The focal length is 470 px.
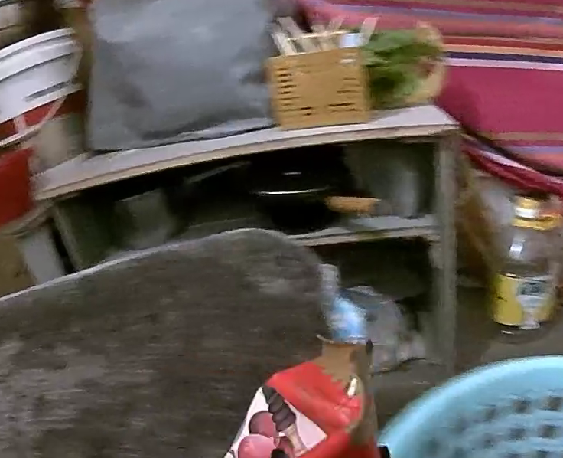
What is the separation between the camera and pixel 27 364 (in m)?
0.38

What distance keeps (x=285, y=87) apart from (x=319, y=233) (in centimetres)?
27.5

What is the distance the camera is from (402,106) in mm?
872

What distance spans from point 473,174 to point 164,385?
3.443 feet

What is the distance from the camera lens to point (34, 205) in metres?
0.91

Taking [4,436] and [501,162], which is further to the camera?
[501,162]

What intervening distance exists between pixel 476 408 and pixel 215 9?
30.64 inches

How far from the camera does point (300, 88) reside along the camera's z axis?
77.3cm

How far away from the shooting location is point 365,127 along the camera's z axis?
74.3cm

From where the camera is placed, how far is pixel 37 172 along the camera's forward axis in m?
1.02

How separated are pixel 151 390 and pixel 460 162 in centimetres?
94.3

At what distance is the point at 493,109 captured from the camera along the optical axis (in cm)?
107.9

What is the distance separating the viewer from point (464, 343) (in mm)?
1016

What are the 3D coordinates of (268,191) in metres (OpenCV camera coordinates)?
(-0.023, -0.067, 0.848)

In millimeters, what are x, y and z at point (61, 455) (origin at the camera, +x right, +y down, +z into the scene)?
(-152, 141, 264)

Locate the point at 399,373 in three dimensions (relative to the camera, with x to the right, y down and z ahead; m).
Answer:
(0.260, 0.313, 0.979)

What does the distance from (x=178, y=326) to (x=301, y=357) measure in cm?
11.6

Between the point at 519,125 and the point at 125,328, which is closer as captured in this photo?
the point at 125,328

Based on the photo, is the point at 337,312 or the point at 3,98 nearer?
the point at 337,312

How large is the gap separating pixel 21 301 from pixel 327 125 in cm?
53.9

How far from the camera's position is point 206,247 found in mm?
503

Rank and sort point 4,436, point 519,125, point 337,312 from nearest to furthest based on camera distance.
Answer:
point 4,436, point 337,312, point 519,125

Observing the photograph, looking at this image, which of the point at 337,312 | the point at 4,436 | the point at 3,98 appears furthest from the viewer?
the point at 3,98
